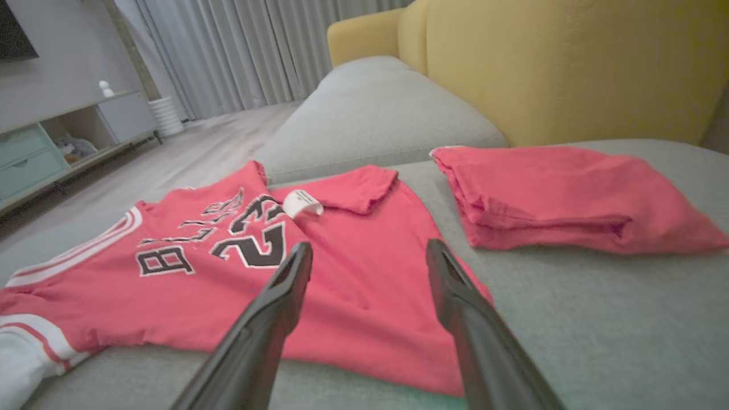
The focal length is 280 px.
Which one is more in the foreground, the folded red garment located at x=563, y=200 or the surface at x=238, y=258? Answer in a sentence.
Checking the folded red garment located at x=563, y=200 against the surface at x=238, y=258, the one with less depth is the folded red garment located at x=563, y=200.
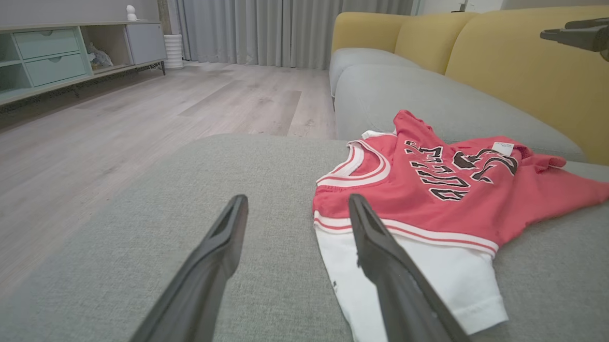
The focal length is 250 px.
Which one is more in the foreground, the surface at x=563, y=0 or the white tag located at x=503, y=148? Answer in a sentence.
Checking the surface at x=563, y=0 against the white tag located at x=503, y=148, the one with less depth is the white tag located at x=503, y=148.
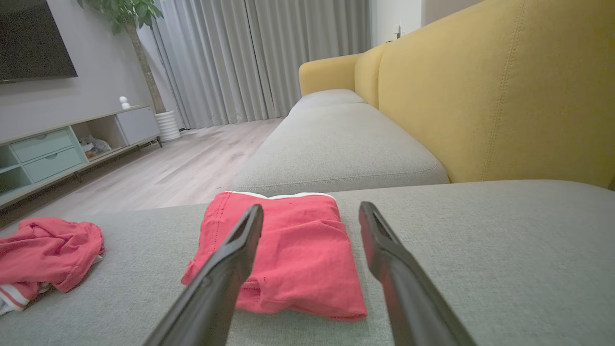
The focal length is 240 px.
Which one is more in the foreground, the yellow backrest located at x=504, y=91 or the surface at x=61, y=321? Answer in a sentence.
Checking the yellow backrest located at x=504, y=91 against the surface at x=61, y=321, the one with less depth is the surface at x=61, y=321.
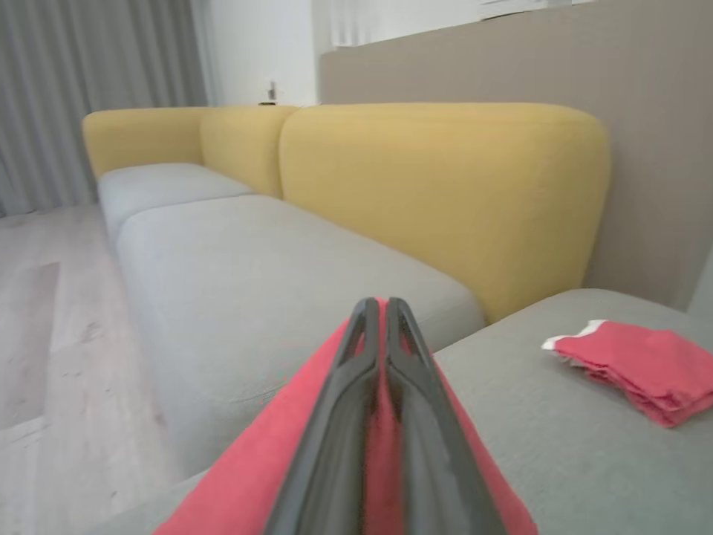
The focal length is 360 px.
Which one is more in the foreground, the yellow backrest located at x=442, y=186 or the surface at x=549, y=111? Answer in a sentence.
Checking the yellow backrest located at x=442, y=186 against the surface at x=549, y=111, the one with less depth is the surface at x=549, y=111.
